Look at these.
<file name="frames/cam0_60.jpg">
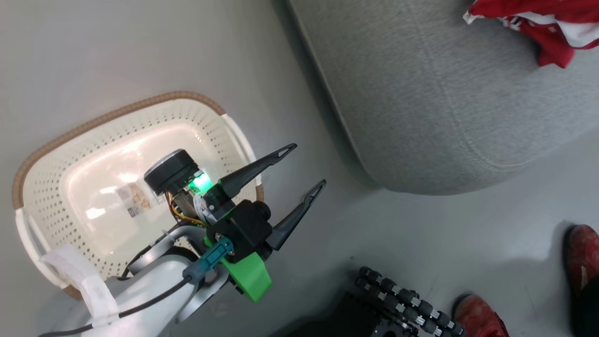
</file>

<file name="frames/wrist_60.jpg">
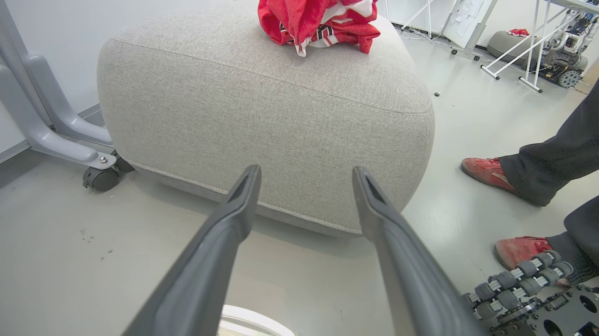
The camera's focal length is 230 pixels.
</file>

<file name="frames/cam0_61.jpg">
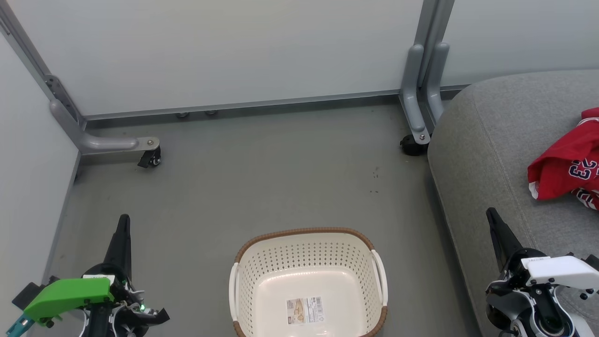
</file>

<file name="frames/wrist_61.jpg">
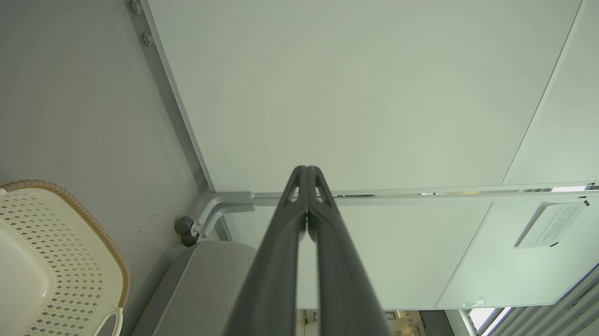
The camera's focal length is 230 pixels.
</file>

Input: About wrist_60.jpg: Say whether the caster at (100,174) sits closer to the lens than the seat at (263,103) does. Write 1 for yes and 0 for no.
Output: 0
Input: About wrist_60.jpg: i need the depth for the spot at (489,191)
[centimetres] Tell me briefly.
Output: Its depth is about 72.6cm.
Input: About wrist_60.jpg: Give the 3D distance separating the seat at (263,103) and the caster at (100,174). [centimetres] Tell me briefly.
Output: Approximately 41.4cm.
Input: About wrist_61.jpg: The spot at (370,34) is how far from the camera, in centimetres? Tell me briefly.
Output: Estimated at 59.9cm.
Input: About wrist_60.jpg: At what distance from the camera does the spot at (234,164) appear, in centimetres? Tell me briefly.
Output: Maybe 35.2cm.
